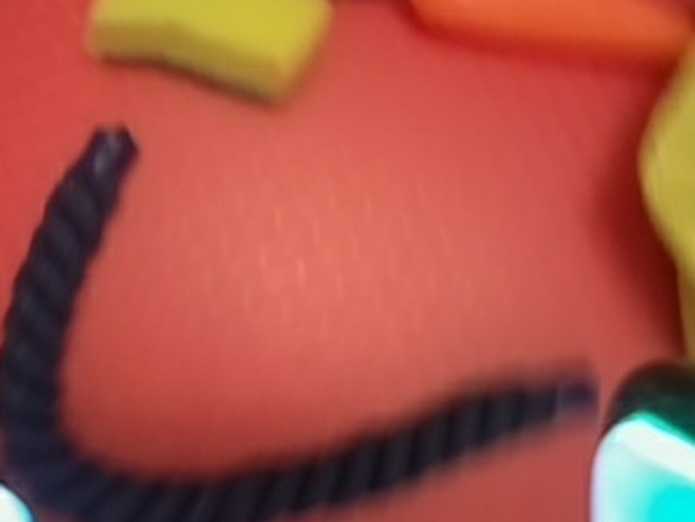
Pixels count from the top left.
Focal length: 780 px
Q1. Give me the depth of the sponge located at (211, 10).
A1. about 0.22 m

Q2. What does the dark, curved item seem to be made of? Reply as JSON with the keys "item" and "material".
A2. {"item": "dark curved rope", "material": "twisted fibre"}

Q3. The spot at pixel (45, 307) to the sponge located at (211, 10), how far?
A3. about 0.10 m

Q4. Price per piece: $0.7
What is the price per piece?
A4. $0.7 per piece

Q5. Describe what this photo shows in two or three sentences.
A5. A short, dark twisted rope lies in a curve on a red surface. A yellow block and part of an orange object are at the top, with another yellow object at the right edge. The picture is blurry, and something dark with a bright cyan part shows in the lower right corner.

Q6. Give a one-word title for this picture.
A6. Rope

